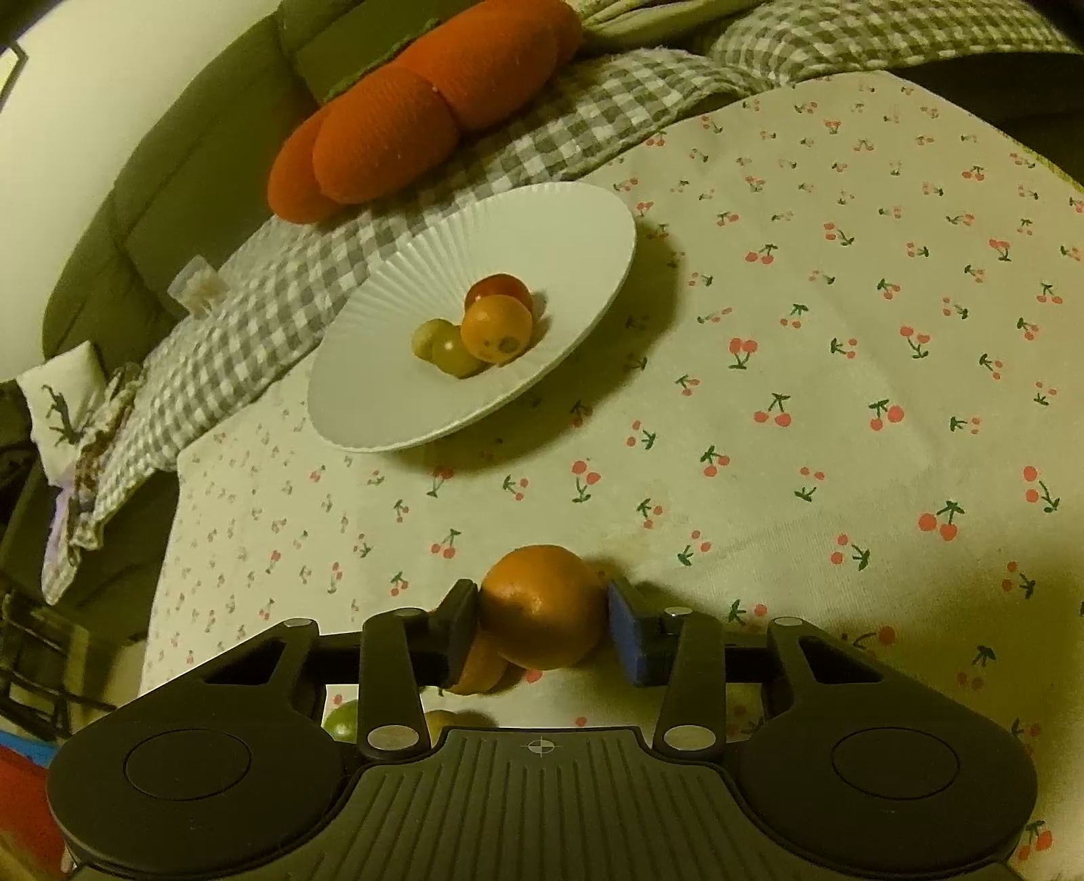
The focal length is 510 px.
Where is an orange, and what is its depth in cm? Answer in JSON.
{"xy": [542, 604], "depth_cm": 12.8}
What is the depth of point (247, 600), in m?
0.291
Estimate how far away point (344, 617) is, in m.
0.236
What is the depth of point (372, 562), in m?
0.244
